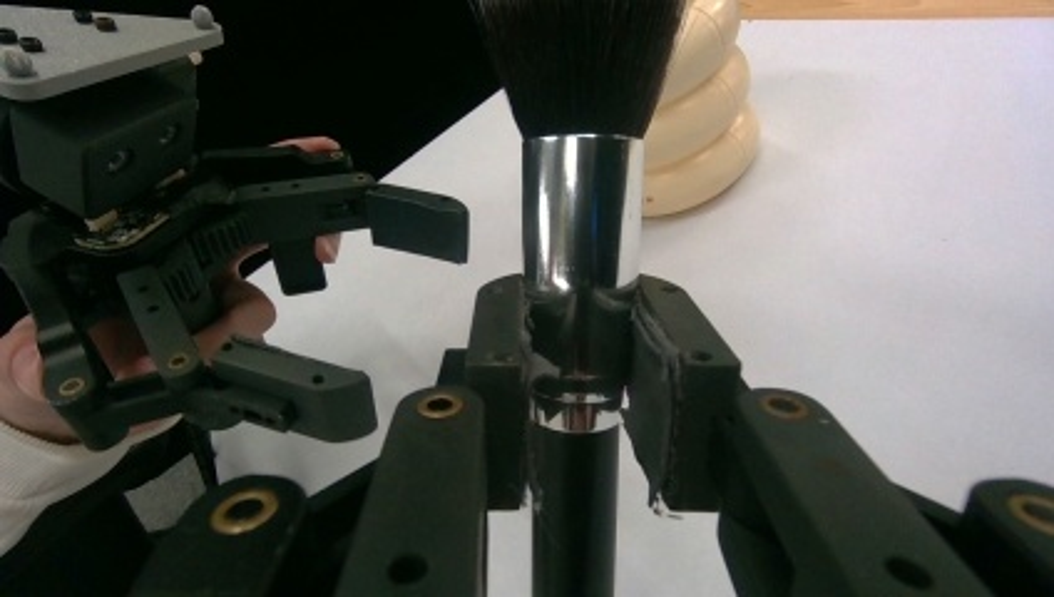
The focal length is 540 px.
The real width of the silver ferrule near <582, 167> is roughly 19 millimetres.
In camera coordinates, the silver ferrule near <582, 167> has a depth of 83 millimetres.
